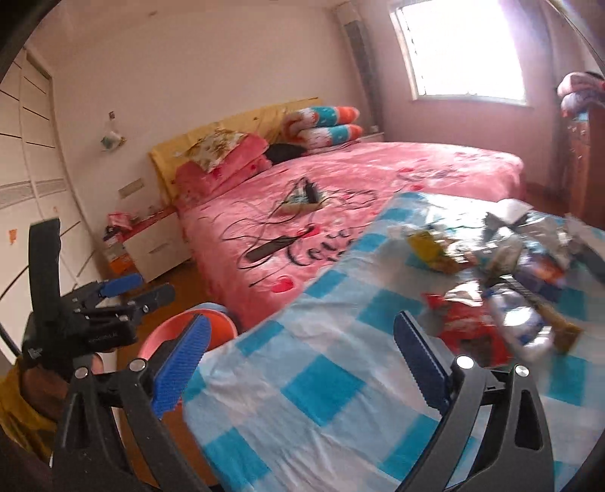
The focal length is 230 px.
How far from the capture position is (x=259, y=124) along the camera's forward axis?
2027 mm

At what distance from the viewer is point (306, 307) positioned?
280mm

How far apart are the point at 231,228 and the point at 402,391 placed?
0.82 m

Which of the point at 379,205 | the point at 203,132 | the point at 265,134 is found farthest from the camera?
the point at 265,134

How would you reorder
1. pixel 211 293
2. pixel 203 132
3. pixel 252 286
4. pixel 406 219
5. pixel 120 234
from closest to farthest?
pixel 406 219
pixel 252 286
pixel 211 293
pixel 120 234
pixel 203 132

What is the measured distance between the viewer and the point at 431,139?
2.24m

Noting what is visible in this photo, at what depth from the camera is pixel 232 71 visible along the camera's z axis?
173.1cm

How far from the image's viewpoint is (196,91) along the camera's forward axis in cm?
162.4

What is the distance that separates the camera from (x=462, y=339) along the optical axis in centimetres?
16.5

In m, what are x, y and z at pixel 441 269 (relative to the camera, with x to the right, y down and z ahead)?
(0.173, 0.024, 0.257)

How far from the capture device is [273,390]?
188mm

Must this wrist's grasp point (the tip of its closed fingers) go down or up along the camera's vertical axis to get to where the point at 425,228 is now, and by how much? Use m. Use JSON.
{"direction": "up", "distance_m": 0.068}

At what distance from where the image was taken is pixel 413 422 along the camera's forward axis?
0.13 m

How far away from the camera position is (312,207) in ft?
2.65

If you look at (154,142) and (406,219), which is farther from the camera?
(154,142)

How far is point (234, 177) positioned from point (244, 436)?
1.64 metres

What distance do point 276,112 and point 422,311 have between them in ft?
7.95

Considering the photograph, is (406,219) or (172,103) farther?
(172,103)

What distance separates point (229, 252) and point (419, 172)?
0.83 m

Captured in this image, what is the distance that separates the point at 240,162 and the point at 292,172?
0.41m

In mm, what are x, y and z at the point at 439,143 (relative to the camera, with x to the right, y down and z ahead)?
(1578, -1249, 2184)

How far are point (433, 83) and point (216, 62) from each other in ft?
7.87

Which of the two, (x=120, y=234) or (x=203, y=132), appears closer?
(x=120, y=234)

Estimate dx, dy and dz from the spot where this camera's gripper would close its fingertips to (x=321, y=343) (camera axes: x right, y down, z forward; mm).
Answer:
(17, 60, 98)

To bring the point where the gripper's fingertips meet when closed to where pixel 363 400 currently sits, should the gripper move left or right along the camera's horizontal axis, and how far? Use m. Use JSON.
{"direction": "right", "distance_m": 0.048}

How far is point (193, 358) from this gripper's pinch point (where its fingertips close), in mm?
67

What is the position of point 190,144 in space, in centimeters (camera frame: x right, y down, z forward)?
(-101.1, -93.0, 172.9)
